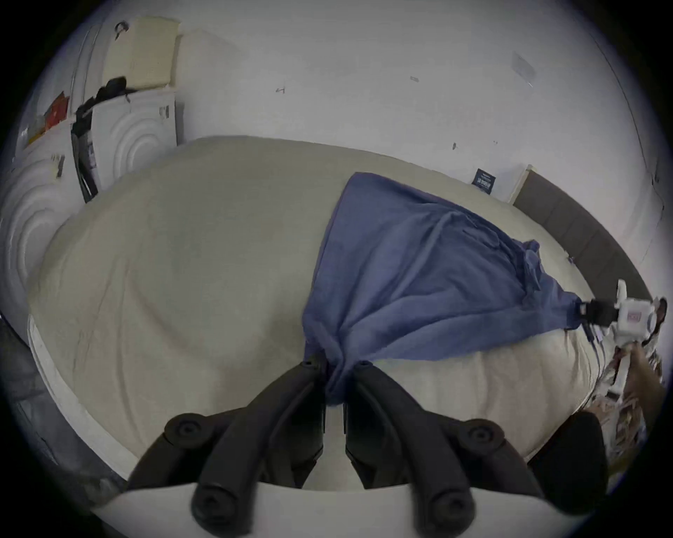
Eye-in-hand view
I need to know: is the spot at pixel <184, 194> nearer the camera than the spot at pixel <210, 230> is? no
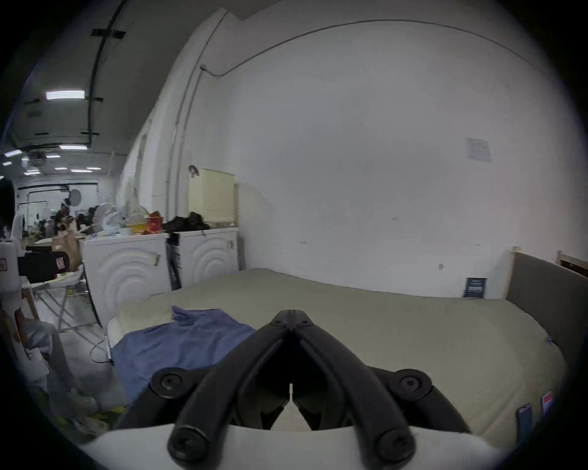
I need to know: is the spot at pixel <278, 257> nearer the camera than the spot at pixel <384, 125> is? no
